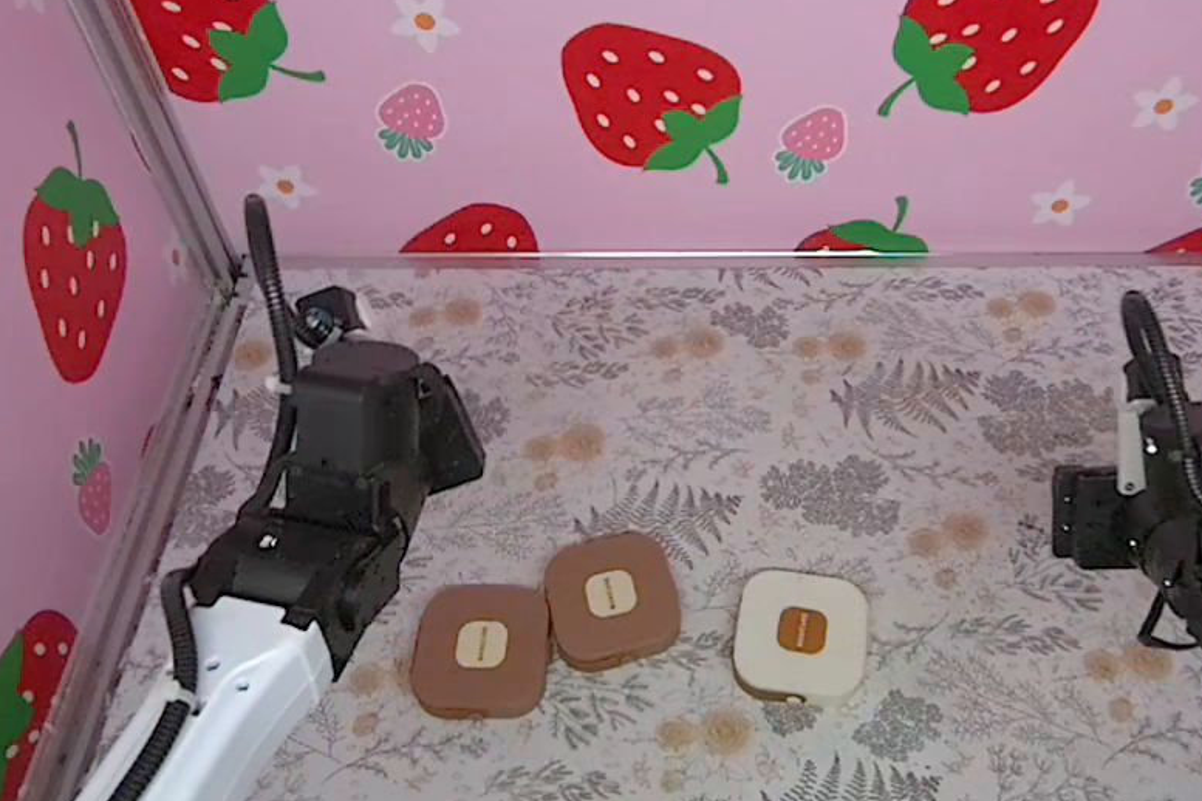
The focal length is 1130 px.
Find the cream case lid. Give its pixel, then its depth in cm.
(803, 634), 92.6 cm
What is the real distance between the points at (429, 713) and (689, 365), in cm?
41.9
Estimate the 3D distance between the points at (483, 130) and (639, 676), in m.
0.57
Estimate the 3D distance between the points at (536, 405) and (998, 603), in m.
0.47
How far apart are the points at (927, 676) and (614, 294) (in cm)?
51.6
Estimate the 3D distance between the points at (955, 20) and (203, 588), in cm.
81.7
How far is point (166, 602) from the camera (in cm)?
52.4
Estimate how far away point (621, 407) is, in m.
1.11
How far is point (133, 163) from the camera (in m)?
1.11
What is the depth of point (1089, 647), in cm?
94.6
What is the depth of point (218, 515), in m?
1.03
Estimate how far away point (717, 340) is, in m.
1.16
